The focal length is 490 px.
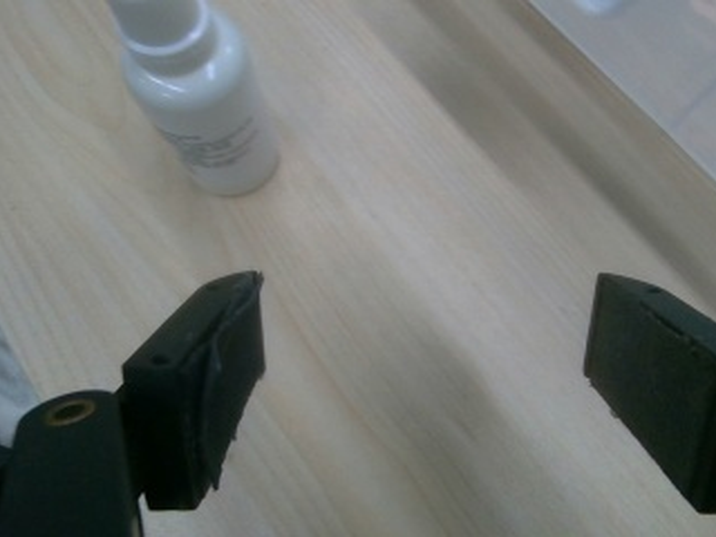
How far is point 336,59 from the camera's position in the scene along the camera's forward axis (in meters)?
0.17

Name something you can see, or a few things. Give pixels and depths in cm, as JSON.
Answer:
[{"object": "bottle", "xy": [200, 104], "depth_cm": 11.5}]

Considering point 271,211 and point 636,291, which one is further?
point 271,211

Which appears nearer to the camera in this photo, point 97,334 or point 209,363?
point 209,363

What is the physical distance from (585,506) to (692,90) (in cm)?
15.0

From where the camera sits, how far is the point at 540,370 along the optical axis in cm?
14.5

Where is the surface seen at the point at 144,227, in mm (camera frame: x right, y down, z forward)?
(-68, -13, 158)

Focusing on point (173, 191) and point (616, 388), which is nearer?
point (616, 388)

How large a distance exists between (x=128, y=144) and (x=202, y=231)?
4.2 cm

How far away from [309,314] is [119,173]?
3.13 inches

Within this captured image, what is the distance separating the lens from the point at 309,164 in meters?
0.16

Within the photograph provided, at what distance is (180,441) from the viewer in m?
0.07

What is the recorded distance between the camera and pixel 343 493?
0.14 meters

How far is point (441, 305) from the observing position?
5.94 inches

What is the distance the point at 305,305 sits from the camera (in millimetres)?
151

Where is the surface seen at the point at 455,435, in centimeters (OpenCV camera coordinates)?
(2.8, 4.9, 14.0)

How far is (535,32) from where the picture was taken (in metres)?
0.18
